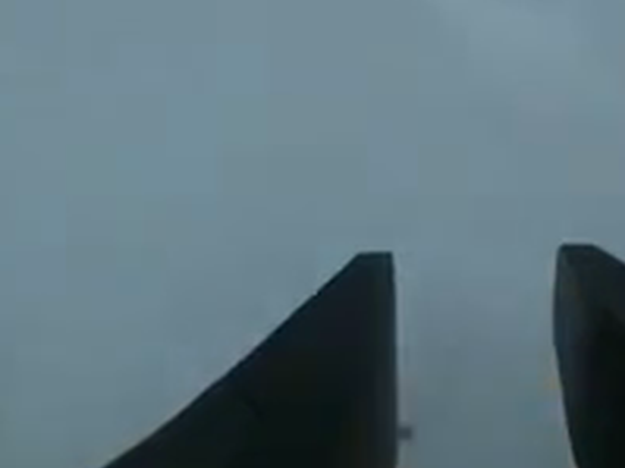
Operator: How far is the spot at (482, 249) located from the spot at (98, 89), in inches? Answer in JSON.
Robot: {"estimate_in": 2.2}
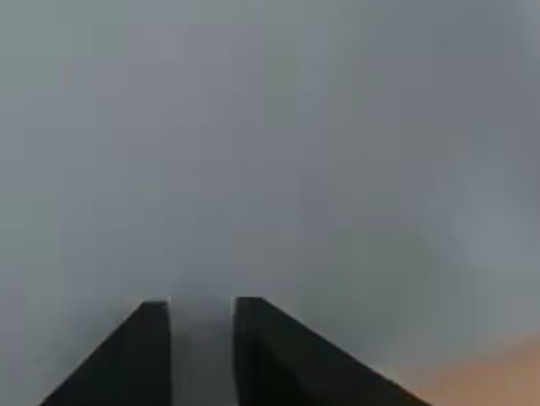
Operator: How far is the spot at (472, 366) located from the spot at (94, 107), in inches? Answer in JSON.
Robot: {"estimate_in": 3.0}
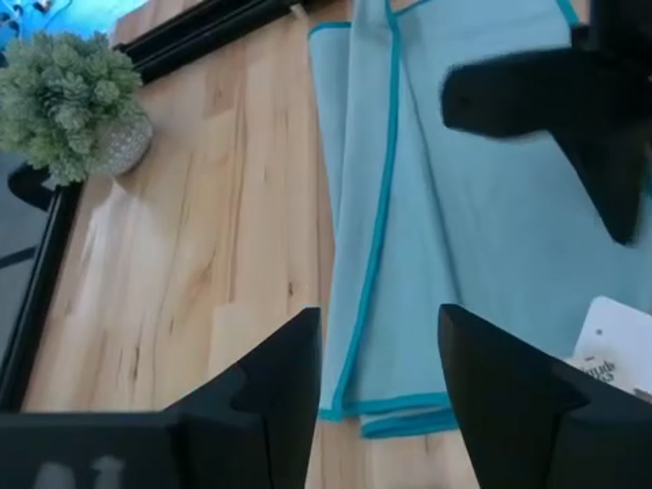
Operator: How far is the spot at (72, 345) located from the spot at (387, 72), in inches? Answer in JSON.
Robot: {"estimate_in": 15.2}
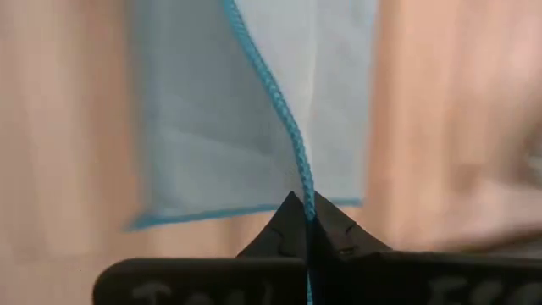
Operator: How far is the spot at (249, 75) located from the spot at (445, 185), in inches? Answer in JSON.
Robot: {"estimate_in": 9.5}
